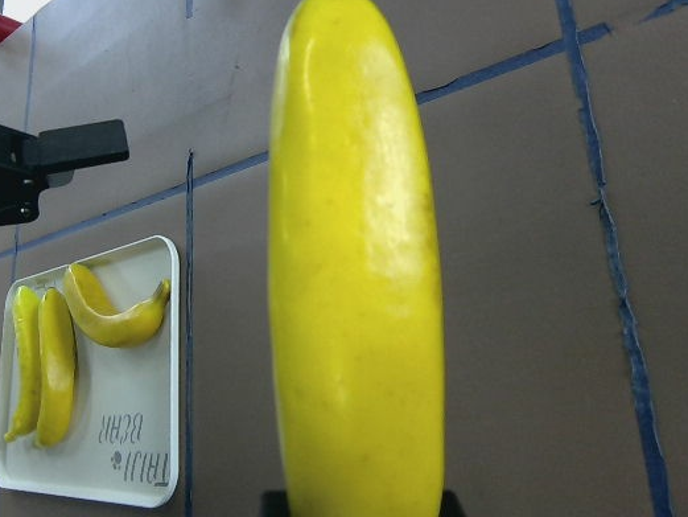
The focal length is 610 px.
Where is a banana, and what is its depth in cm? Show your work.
Location: (355, 278)
Edges: (268, 253), (437, 248)
Apparent span = √((437 - 268)² + (253 - 248)²) = 169 px
True span ≈ 3.5 cm
Distance from the camera = focal length × true span / apparent span = 610 × 3.5 / 169 = 12.6 cm
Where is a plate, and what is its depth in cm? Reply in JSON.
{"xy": [118, 454], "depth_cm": 64.9}
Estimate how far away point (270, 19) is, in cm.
62.0
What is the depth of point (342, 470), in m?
0.113
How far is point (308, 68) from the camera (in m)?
0.128
